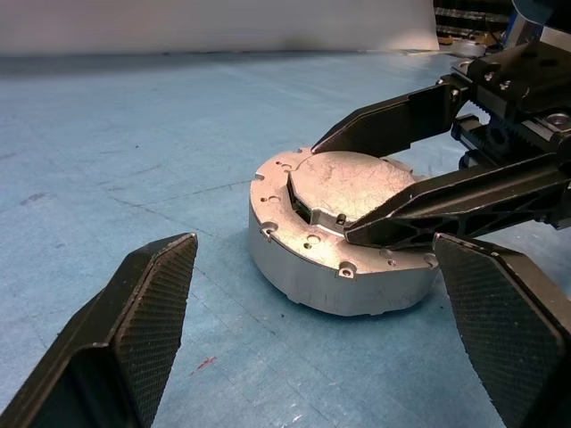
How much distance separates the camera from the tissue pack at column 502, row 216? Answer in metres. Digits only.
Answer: Not in the image.
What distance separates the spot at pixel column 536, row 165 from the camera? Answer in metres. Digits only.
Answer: 0.118
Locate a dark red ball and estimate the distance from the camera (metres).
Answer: Not in the image.
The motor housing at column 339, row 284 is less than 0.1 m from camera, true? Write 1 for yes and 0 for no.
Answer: 0
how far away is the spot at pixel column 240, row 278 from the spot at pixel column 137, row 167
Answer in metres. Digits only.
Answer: 0.131
